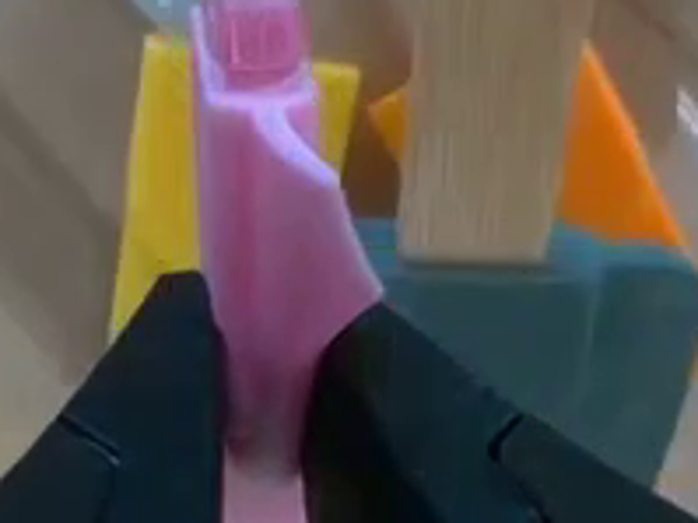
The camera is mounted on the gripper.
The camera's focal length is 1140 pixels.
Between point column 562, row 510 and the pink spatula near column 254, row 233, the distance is 37 millimeters.
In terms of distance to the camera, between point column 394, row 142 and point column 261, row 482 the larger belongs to point column 394, row 142.
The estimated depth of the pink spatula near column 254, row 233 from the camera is 96 millimeters.
